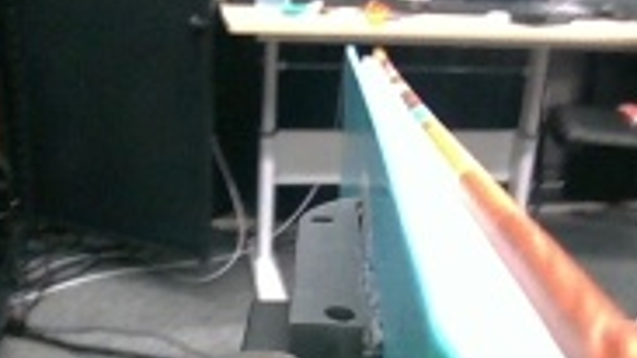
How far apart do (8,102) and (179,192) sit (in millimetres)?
507

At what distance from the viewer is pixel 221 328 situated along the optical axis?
73.08 inches

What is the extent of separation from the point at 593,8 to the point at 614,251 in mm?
795

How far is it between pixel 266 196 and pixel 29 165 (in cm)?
64.0

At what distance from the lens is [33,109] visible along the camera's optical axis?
1.999 meters

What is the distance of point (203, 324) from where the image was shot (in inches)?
73.33

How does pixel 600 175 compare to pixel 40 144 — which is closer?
pixel 40 144

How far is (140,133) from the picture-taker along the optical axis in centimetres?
193.3

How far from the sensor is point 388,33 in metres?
1.585

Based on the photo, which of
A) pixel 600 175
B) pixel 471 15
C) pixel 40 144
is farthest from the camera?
pixel 600 175

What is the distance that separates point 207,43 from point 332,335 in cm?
177.6

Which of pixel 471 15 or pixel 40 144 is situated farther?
pixel 40 144

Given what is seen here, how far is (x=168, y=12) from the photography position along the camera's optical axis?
5.931 ft

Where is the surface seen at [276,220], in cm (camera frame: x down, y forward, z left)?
(13.1, 231.7, 12.5)

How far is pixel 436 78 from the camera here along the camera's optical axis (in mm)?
2206

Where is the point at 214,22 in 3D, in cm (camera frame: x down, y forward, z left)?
(-36.4, 180.2, 24.2)

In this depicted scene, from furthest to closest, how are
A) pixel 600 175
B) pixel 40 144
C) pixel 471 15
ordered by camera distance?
pixel 600 175 > pixel 40 144 > pixel 471 15

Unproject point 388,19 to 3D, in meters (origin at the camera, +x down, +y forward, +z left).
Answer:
(-0.348, 1.679, -0.155)

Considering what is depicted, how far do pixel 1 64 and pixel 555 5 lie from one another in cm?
143.7

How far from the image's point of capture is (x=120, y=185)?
2.003 metres

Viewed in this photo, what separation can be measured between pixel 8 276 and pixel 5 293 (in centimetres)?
7.1

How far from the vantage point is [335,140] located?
7.046ft
